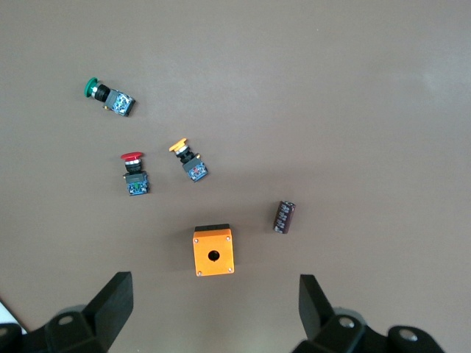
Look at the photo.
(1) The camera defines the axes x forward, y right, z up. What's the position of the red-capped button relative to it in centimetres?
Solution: (52.2, -19.5, 3.9)
